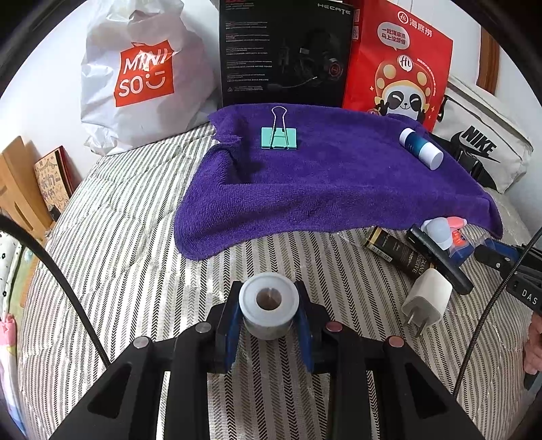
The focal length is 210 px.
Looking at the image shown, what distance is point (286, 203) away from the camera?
135mm

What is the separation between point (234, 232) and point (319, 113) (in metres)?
0.237

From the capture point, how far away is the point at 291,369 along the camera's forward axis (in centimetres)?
9.6

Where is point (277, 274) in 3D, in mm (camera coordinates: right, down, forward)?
(5, 20, 102)

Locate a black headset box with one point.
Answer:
(284, 55)

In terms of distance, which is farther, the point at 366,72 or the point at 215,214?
the point at 366,72

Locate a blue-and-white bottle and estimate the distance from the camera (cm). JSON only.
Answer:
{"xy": [420, 148], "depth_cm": 23.0}

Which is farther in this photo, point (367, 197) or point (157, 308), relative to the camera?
point (367, 197)

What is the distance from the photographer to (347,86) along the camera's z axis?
26.8 cm

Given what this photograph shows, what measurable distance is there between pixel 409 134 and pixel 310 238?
0.266m

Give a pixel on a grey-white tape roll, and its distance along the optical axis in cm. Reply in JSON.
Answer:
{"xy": [269, 304], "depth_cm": 10.0}

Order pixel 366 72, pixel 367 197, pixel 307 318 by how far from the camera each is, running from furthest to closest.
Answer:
1. pixel 366 72
2. pixel 367 197
3. pixel 307 318

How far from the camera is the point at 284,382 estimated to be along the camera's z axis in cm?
9.1

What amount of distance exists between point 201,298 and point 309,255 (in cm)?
7.8

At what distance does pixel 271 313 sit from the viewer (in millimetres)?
90

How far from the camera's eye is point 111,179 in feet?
0.687

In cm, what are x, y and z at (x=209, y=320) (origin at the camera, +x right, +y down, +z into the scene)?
(-2.6, 3.9, 8.6)

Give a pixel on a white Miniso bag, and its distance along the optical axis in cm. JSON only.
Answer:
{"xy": [141, 78], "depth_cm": 16.5}

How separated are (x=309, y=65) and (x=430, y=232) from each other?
0.970ft

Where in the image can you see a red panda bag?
[400, 65]

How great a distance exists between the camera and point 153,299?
11.9 cm

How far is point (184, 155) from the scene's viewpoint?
0.775ft

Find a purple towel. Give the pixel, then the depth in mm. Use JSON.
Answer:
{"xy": [321, 175], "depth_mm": 197}
